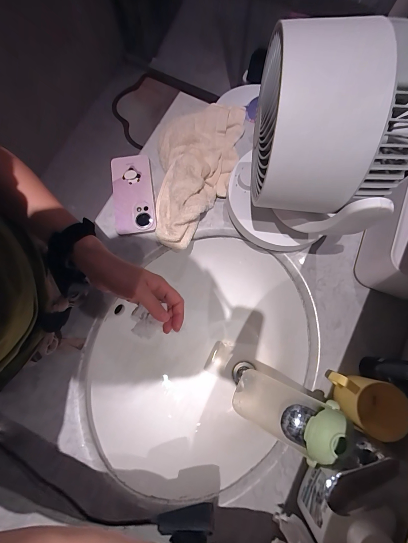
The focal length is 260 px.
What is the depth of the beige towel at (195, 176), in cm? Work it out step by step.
Opposite edges: (208, 105), (179, 249)
Actual size across the view ≈ 28.4 cm
Apparent size = √((208 − 179)² + (249 − 105)²) = 147 px
Depth = focal length × actual size ÷ apparent size = 260 × 28.4 ÷ 147 = 50.2 cm
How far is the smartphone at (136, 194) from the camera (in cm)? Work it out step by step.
Opposite edges: (130, 156), (136, 234)
Actual size across the view ≈ 15.3 cm
Apparent size = √((136 − 130)² + (234 − 156)²) = 78 px
Depth = focal length × actual size ÷ apparent size = 260 × 15.3 ÷ 78 = 51.0 cm
